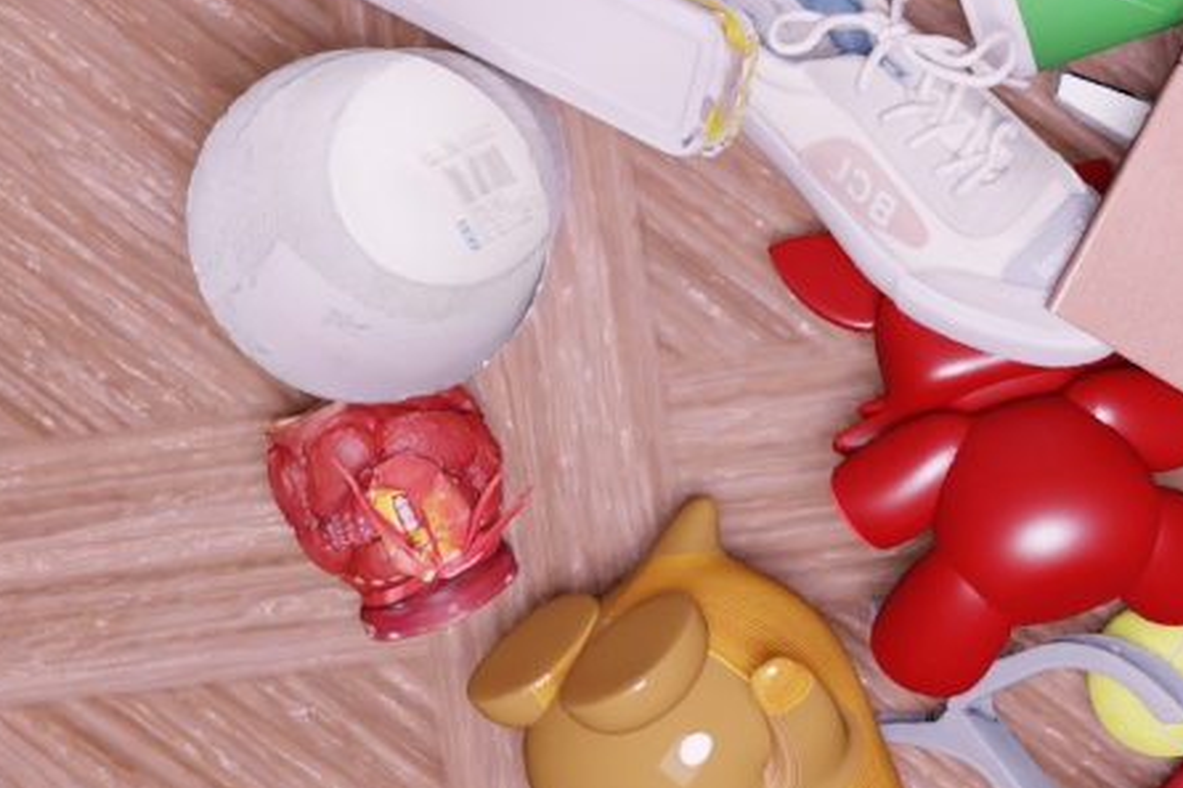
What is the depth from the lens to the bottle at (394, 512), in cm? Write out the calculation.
Edges: (327, 402), (441, 628)
Real size across the line of sight ~ 10.6 cm
Size in pixels = sqrt((441 - 327)**2 + (628 - 402)**2) = 253 px
Focal length ~ 2430 px
Distance from the camera = focal length * real size / size in pixels = 2430 * 10.6 / 253 = 101.8 cm
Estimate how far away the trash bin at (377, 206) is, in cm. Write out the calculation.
Edges: (185, 220), (562, 220)
Real size across the line of sight ~ 15.0 cm
Size in pixels = 562 - 185 = 377 px
Distance from the camera = focal length * real size / size in pixels = 2430 * 15.0 / 377 = 96.7 cm
